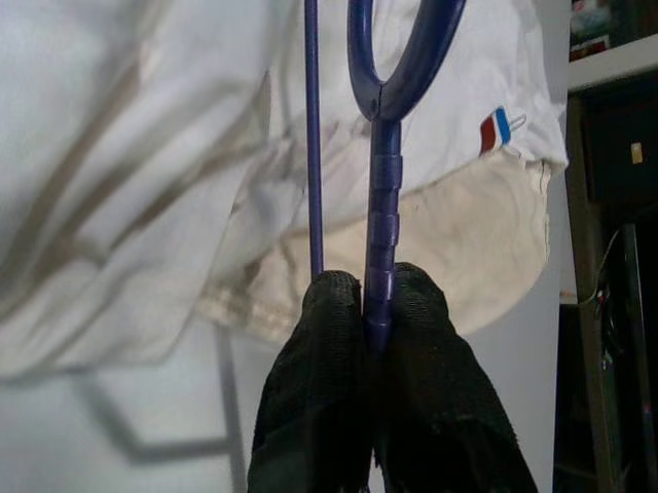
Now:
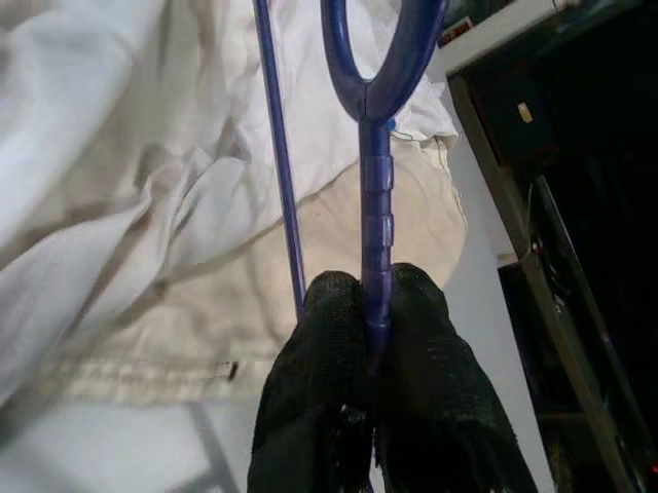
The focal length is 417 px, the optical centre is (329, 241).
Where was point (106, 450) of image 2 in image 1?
[203, 364]
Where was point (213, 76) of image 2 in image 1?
hidden
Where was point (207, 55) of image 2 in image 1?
hidden
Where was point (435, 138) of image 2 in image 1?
[542, 161]
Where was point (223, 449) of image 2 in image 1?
hidden
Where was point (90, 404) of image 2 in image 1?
[202, 322]
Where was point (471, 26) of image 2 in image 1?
[608, 47]
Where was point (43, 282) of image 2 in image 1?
[201, 212]
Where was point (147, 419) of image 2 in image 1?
[237, 349]
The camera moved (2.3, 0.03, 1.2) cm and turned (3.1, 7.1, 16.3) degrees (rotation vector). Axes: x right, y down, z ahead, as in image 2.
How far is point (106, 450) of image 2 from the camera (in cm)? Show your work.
Same point in image 1: (203, 364)
Lens distortion: small
Corrected for the turn = (203, 364) rotated by (-3.1, -7.1, -16.3) degrees = (188, 435)
Shift in x = 188 − 106 = 82 px
Pixels from centre = 188 − 329 = -141 px
Depth = (focal length × move right − pixels from centre × move ahead) ÷ shift = (417 × 2.3 − (-141) × 1.2) ÷ 82 = (959.1 − (-169.2)) ÷ 82 = 1128.3 ÷ 82 = 13.8 cm
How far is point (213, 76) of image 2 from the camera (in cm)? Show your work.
Same point in image 1: hidden, so can't triangulate
Depth ≈ 20.1 cm
